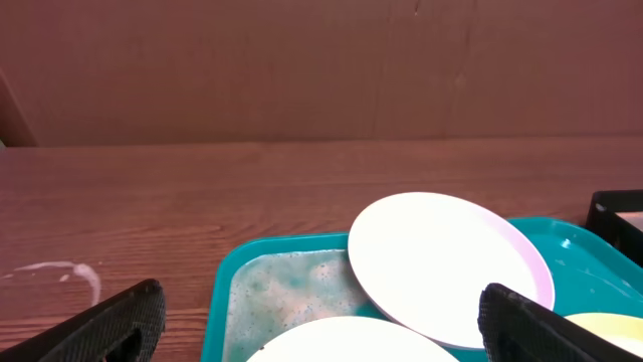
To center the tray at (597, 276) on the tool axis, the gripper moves 279 mm right and 159 mm down.
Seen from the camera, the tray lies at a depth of 329 mm.
